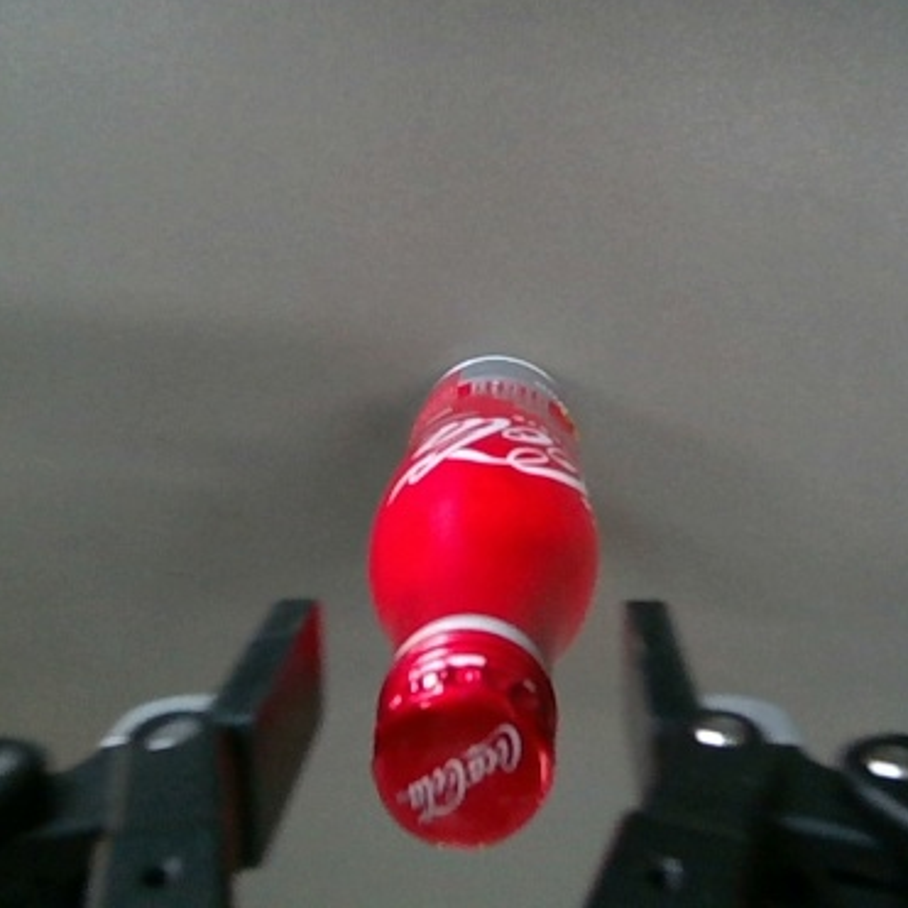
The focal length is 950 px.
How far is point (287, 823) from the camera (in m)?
0.334
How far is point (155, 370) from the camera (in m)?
0.312
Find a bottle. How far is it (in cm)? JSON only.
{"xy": [483, 534], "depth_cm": 17.2}
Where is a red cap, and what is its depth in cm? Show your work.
Position in the image: (466, 713)
Edges: (374, 733), (553, 743)
Span in pixels = √((553 − 374)² + (743 − 733)²) = 179 px
True span ≈ 2.6 cm
Distance from the camera = focal length × true span / span in pixels = 950 × 2.6 / 179 = 13.8 cm
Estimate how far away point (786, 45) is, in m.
0.299
